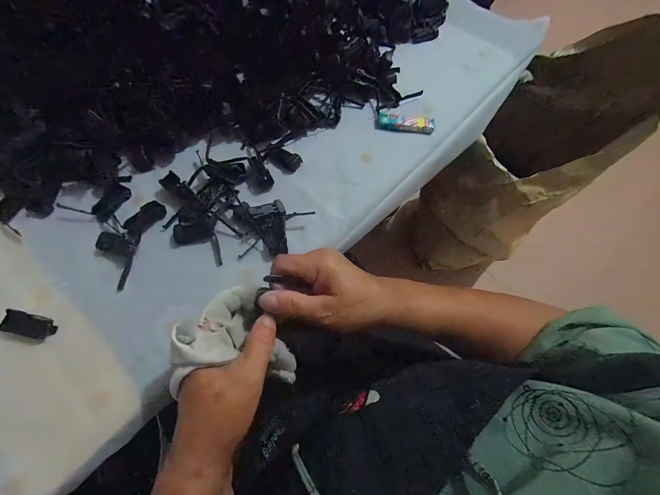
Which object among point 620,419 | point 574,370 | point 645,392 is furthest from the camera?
point 574,370

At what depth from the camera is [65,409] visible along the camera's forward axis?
262 mm

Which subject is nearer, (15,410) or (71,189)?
(15,410)

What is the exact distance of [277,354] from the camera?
0.235 metres

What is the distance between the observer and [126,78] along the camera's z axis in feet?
1.102

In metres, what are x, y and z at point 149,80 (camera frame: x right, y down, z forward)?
(-0.218, -0.201, 0.342)

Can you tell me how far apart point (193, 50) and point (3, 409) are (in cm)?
41.4

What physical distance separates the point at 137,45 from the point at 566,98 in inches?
28.44

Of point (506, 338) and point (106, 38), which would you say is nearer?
point (506, 338)

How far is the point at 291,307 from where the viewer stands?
23.2 centimetres

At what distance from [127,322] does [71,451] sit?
4.40 inches

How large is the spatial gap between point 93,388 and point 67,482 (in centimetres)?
7.2

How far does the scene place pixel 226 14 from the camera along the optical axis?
337mm

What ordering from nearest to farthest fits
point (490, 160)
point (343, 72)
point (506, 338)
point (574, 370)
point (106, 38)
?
point (574, 370) < point (506, 338) < point (106, 38) < point (343, 72) < point (490, 160)

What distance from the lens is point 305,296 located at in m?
0.236

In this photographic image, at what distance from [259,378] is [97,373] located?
192 mm

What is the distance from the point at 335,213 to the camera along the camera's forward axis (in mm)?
355

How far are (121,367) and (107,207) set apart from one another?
0.608 feet

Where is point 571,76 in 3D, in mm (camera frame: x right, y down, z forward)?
(455, -321, 533)

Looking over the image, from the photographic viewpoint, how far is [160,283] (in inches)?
12.34

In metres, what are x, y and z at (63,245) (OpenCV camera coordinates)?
(-0.299, -0.001, 0.318)

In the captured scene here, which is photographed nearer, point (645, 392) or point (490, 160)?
point (645, 392)

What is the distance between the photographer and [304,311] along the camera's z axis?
0.233 m
